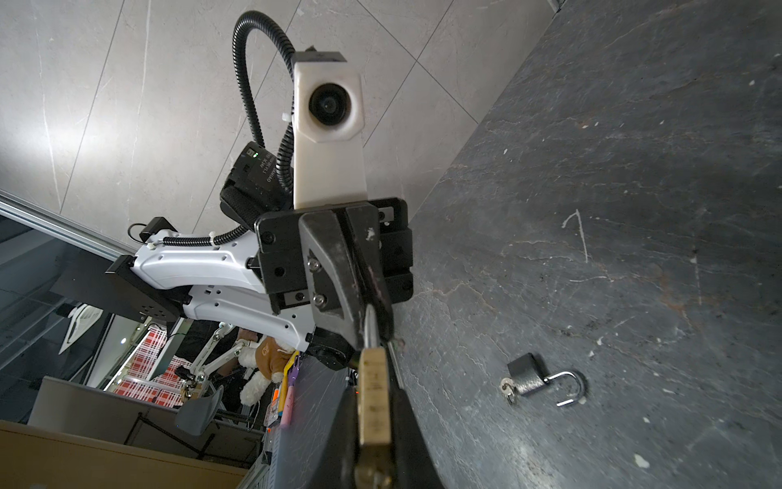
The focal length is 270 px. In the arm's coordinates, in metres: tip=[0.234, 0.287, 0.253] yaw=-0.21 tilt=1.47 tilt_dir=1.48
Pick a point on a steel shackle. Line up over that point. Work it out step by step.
Steel shackle: pixel (372, 327)
Going straight down, the gripper lands: below the image
Offset right in the image ≈ 0.010 m
Offset up in the image ≈ 0.020 m
Image right, in the arm's axes = (cos(yaw), sin(yaw)) = (cos(-0.21), sin(-0.21)) = (0.978, -0.208)
Image up, in the arm's axes = (-sin(yaw), cos(yaw)) = (0.208, 0.978)
Move = offset right × image right + offset up × image up = 0.010 × (0.978, -0.208) + 0.020 × (0.208, 0.978) = (0.014, 0.017) m
New position = tip + move = (0.234, 0.287) + (0.014, 0.017) = (0.248, 0.304) m
Length of the move = √(0.014² + 0.017²) = 0.022 m
Lined up before moving (within 0.02 m)? 0.022 ≥ 0.02, so no
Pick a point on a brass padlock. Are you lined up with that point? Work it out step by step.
Brass padlock: pixel (374, 394)
Going straight down, the gripper lands: below the image
Offset right in the image ≈ 0.012 m
Offset up in the image ≈ -0.006 m, ignoring height (the point only appears above the landing spot because of the viewpoint)
Image right, in the arm's axes = (cos(yaw), sin(yaw)) = (cos(-0.21), sin(-0.21)) = (0.978, -0.208)
Image up, in the arm's axes = (-sin(yaw), cos(yaw)) = (0.208, 0.978)
Move = offset right × image right + offset up × image up = 0.012 × (0.978, -0.208) + (-0.006) × (0.208, 0.978) = (0.010, -0.008) m
New position = tip + move = (0.234, 0.287) + (0.010, -0.008) = (0.244, 0.279) m
Length of the move = √(0.010² + (-0.008)²) = 0.013 m
Lined up (within 0.02 m)? 0.013 < 0.02, so yes
